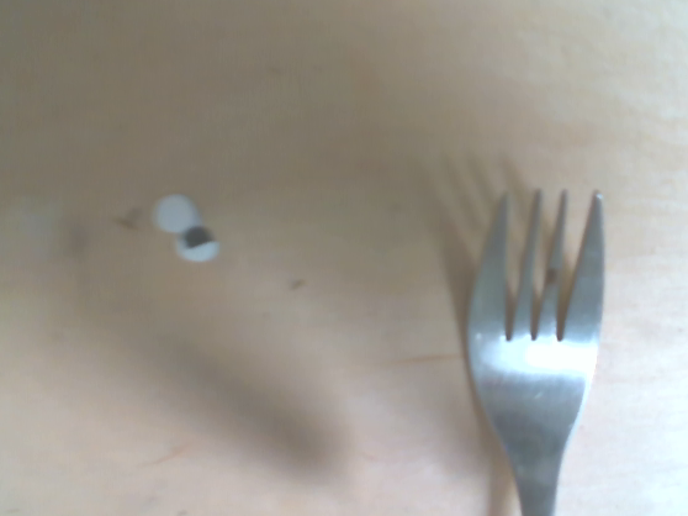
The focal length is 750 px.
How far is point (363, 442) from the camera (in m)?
0.176
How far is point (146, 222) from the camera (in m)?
0.169
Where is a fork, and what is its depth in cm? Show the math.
Position in the image: (533, 368)
Edge pixels: (467, 348), (595, 356)
Span in pixels = sqrt((595 - 467)^2 + (356 - 348)^2) = 128 px
True span ≈ 2.8 cm
Distance from the camera = focal length * true span / span in pixels = 750 * 2.8 / 128 = 16.4 cm
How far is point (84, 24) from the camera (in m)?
0.162
